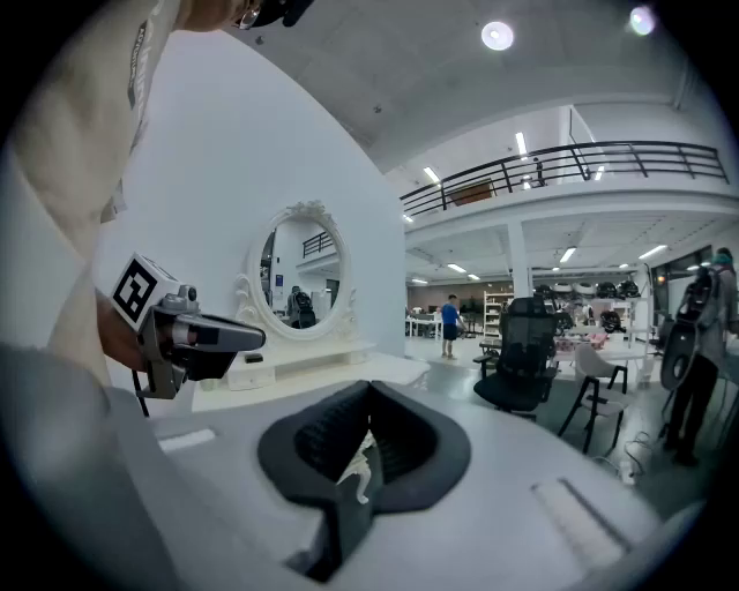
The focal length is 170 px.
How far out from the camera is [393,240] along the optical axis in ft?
4.618

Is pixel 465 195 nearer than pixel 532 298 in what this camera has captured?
No

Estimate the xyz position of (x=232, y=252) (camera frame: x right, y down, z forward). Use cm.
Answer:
(-56.9, -17.5, 59.7)

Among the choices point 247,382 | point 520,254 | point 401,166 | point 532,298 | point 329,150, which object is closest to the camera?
point 247,382

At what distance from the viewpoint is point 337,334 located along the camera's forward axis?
0.956 metres

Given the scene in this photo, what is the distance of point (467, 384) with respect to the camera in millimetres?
2290

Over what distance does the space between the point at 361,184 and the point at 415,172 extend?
15.127ft

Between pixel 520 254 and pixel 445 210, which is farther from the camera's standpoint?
pixel 445 210

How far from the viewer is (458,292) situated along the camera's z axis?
5.612 metres

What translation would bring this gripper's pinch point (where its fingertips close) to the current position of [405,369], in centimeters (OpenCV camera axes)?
(17.8, 32.1, 71.3)

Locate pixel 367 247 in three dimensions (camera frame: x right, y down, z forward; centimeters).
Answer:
(-2.5, -32.9, 119.0)

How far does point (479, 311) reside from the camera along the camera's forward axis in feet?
17.294

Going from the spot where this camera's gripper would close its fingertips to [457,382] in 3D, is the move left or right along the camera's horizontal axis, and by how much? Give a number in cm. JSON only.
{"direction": "right", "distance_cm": 135.8}

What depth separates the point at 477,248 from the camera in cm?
365.5

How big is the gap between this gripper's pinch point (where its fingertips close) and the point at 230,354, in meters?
0.161

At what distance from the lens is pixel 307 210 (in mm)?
809

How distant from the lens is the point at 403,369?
81.9 cm

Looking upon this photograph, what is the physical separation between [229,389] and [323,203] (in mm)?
1002

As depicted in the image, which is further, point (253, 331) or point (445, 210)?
point (445, 210)

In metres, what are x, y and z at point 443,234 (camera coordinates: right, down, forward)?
(1.358, -1.122, 3.036)

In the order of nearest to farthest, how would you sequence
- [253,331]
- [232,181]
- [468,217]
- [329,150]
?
[253,331]
[232,181]
[329,150]
[468,217]

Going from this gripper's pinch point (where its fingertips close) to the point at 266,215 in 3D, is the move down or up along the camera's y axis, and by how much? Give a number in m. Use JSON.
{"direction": "up", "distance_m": 0.420}

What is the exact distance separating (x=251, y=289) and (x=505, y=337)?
6.375ft

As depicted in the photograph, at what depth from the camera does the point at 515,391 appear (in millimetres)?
986

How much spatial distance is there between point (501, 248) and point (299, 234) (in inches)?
169.92

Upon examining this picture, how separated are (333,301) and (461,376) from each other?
8.902 feet

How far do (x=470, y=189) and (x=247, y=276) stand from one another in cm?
373.6
